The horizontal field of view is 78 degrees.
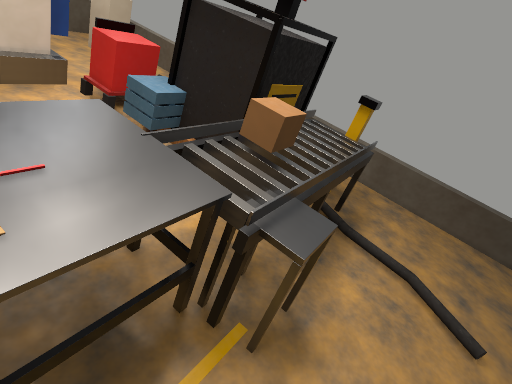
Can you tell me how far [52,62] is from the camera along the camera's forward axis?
12.061 ft

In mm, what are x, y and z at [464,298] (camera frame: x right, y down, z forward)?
(1939, 990, 2943)

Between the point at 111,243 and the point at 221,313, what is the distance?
3.243ft

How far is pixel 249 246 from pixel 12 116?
3.934ft

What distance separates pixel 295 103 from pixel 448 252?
2.460m

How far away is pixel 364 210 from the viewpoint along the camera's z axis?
3794mm

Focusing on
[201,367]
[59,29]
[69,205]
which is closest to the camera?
[69,205]

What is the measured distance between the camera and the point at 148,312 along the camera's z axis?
1771mm

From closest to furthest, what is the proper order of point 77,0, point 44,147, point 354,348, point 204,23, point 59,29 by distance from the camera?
1. point 44,147
2. point 354,348
3. point 204,23
4. point 59,29
5. point 77,0

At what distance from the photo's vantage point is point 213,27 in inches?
117.34

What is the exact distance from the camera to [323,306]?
225.7cm

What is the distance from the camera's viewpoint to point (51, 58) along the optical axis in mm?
3666

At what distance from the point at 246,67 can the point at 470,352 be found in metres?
2.914

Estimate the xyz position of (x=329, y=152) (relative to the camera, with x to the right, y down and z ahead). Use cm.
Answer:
(64.3, -34.6, 276.9)

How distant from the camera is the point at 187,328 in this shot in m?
1.769

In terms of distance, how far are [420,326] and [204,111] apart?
2.741 meters

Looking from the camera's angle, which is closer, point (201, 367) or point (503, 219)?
point (201, 367)

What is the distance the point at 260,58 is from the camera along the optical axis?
2801 mm

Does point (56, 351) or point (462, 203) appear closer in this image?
point (56, 351)

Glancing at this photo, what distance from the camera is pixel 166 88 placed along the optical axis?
3.260 metres

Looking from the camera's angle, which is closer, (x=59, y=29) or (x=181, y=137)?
(x=181, y=137)

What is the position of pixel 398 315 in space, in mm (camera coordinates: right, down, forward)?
(1100, 954, 2444)

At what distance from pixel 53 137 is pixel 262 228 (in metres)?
0.999
